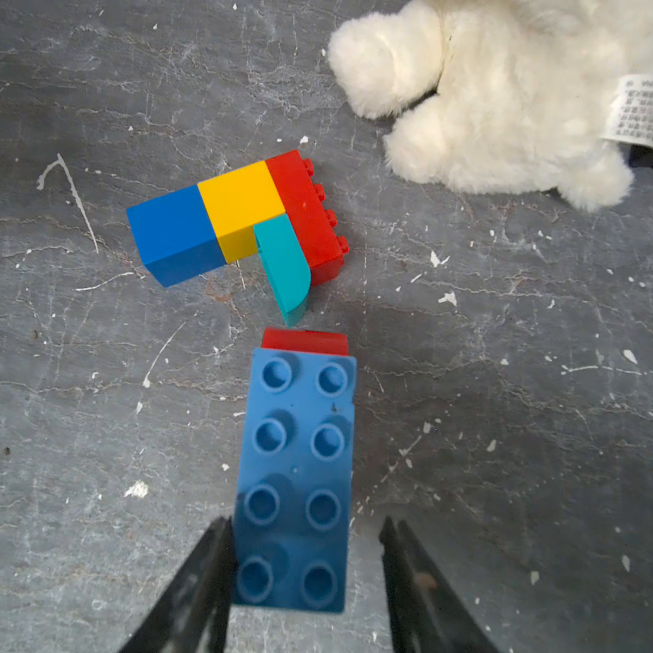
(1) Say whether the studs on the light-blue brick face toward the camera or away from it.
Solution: The studs face toward the camera.
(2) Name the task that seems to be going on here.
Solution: Handling toy building bricks
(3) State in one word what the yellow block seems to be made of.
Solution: Plastic
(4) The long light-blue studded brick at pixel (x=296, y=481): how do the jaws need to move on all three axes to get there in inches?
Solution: Left by 0.2 inches, up by 0.6 inches and forward by 0.1 inches
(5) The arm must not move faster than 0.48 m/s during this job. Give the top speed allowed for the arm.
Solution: 0.48 m/s
